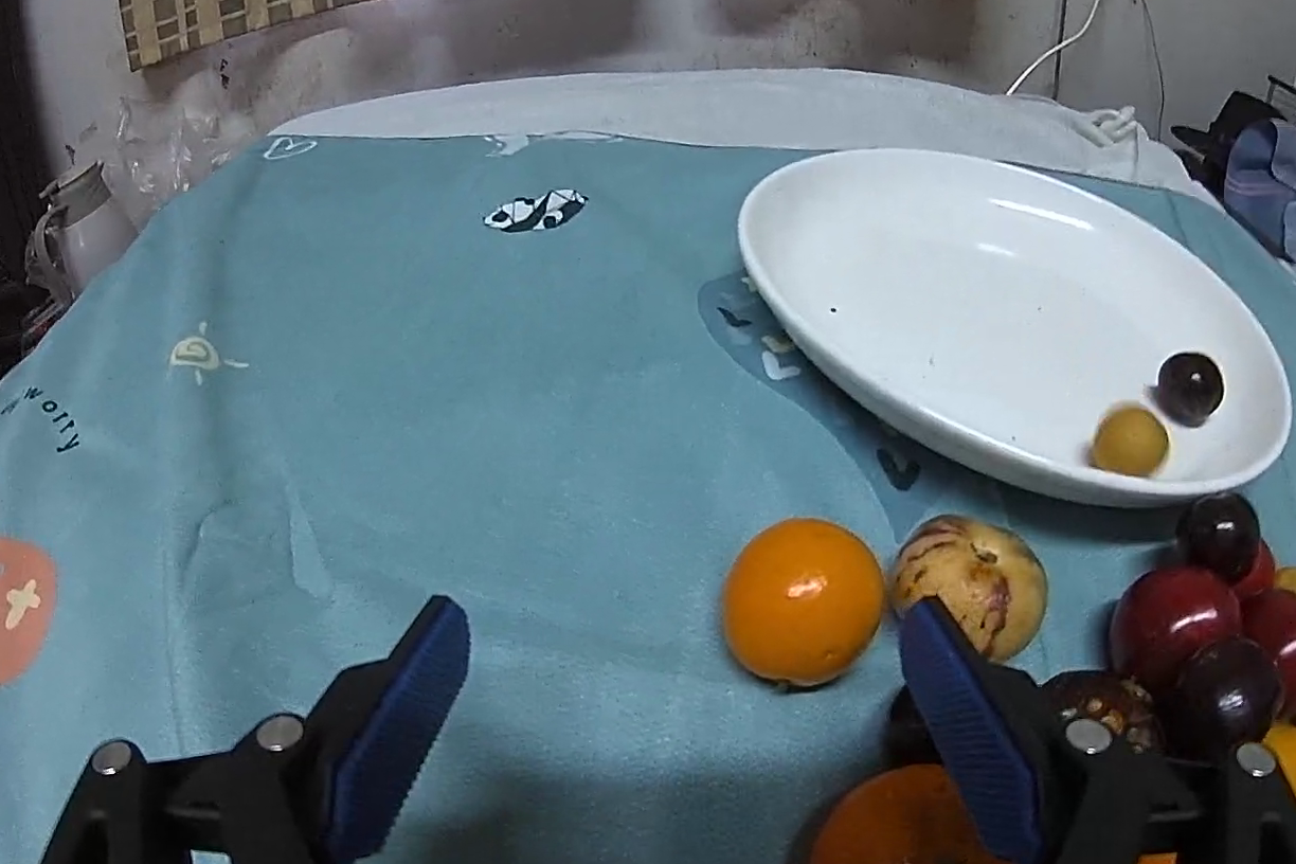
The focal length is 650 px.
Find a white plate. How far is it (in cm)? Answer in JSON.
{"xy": [978, 302], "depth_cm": 26.4}
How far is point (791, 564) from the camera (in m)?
0.140
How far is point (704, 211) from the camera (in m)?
0.322
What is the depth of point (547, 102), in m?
0.483
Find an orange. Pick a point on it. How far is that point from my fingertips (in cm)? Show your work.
Where the fingertips would meet: at (679, 597), depth: about 13.1 cm
Orange: at (802, 594), depth: about 13.6 cm
Forward = object depth - fingertip depth = 13.6 - 13.1 = 0.5 cm
Right of the fingertips: about 2.6 cm
Down from the fingertips: about 0.1 cm
Straight-line distance = sqrt(forward^2 + right^2 + down^2) = sqrt(0.5^2 + 2.6^2 + 0.1^2) = 2.6 cm
